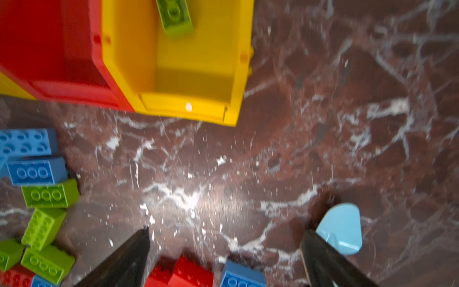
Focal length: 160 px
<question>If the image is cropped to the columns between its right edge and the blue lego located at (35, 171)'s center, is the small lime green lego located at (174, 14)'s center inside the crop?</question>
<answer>yes</answer>
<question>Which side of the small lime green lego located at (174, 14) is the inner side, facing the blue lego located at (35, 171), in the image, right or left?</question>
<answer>left</answer>
